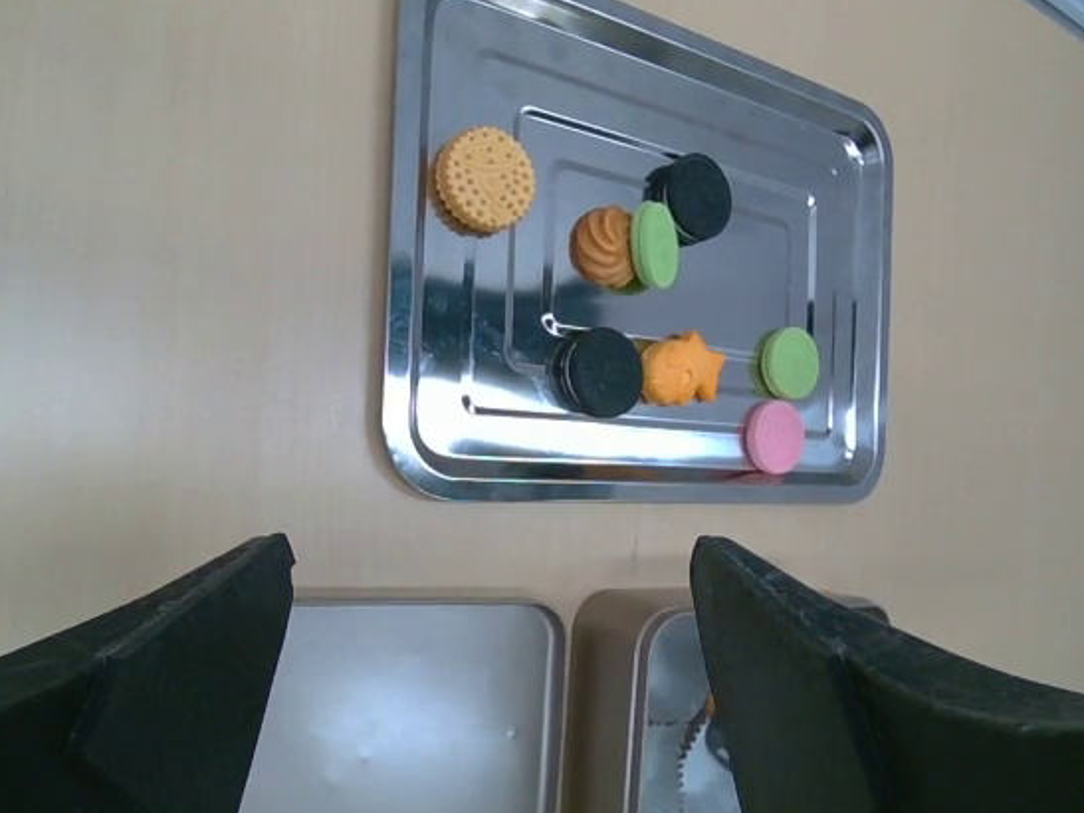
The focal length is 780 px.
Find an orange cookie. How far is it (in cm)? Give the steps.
Position in the image: (486, 181)
Endpoints: (449, 143), (522, 216)
Size in the image = sqrt((522 - 449)^2 + (216 - 143)^2) = 103 px
Real size: about 4.6 cm
Distance from the camera = focal length * real size / size in the image = 780 * 4.6 / 103 = 34.8 cm
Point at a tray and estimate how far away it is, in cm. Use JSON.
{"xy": [609, 92], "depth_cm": 40.8}
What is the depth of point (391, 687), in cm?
35.0
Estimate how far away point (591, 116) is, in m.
0.403
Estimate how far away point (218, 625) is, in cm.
11.5
